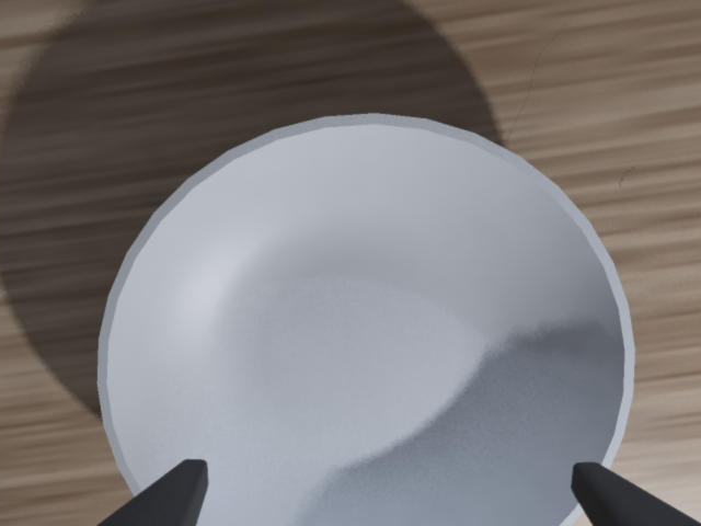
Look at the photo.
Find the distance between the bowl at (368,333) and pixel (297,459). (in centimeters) About 5 centimeters.
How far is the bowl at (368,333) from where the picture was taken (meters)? 0.22 meters or so.
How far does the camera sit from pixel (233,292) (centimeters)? It's 21 centimeters away.
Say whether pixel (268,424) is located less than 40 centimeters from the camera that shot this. Yep.
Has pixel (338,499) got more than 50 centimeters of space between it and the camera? Nope.
